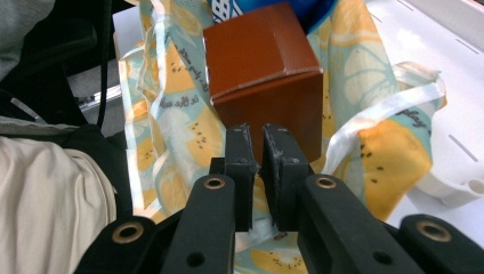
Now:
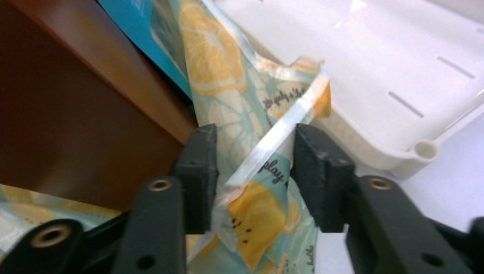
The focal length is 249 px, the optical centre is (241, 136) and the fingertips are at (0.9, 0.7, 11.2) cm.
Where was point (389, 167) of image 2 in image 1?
[441, 194]
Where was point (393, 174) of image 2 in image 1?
[442, 201]
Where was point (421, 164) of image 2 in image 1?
[472, 197]
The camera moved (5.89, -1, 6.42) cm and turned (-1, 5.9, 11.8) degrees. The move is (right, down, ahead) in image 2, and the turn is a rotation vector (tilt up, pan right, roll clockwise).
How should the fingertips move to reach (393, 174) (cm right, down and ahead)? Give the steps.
Same point in image 1: (442, 201)
Lens distortion: small
With the camera's turn undone = (442, 201) rotated by (1, -5.9, -11.8) degrees = (410, 155)
Disparity in y = 155 − 174 = -19 px
Pixels from centre = 155 − 136 = 19 px
Depth = (focal length × move down − pixels from centre × move ahead) / disparity = (249 × (-1) − 19 × 6.42) / (-19) = (-249 − 121.98) / (-19) = -370.98 / (-19) = 19.5 cm
Right of the camera = (x − centre x) × depth / focal length = (393 − 241) × 19.5 / 249 = 11.9 cm
Down from the camera = (y − centre y) × depth / focal length = (174 − 136) × 19.5 / 249 = 3.0 cm
Offset = (right, down, depth) − fingertips = (11.9, 3.0, 19.5) − (0.9, 0.7, 11.2) = (11.0, 2.3, 8.3) cm
Between the fingers? no
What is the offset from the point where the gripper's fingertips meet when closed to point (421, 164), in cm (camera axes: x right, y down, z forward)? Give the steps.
Same point in image 1: (472, 197)
Lens distortion: small
With the camera's turn undone = (472, 197) rotated by (1, -5.9, -11.8) degrees = (434, 146)
Disparity in y = 146 − 164 = -18 px
Pixels from centre = 146 − 136 = 10 px
Depth = (focal length × move down − pixels from centre × move ahead) / disparity = (249 × (-1) − 10 × 6.42) / (-18) = (-249 − 64.2) / (-18) = -313.2 / (-18) = 17.4 cm
Right of the camera ≈ 12.8 cm
Down from the camera ≈ 2.0 cm
Offset = (right, down, depth) − fingertips = (12.8, 2.0, 17.4) − (0.9, 0.7, 11.2) = (11.9, 1.3, 6.2) cm
Between the fingers? no
